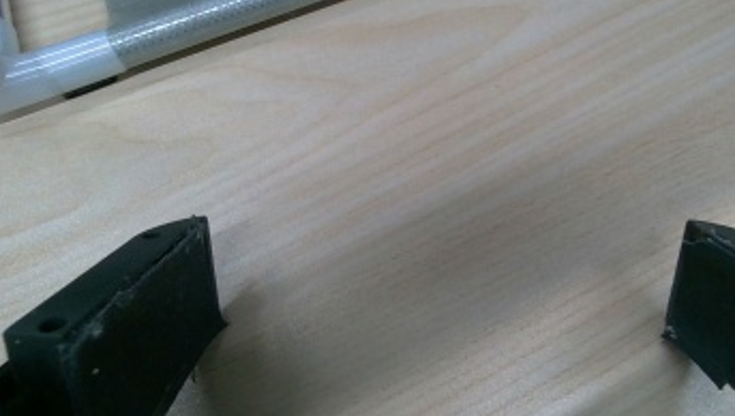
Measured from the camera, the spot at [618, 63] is 128 millimetres away.
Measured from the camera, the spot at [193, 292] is 83 millimetres away.
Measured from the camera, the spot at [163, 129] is 126 millimetres away.
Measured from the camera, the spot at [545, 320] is 99 millimetres away.
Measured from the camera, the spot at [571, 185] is 113 millimetres away.
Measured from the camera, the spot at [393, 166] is 118 millimetres away.
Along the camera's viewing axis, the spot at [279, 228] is 112 millimetres out.
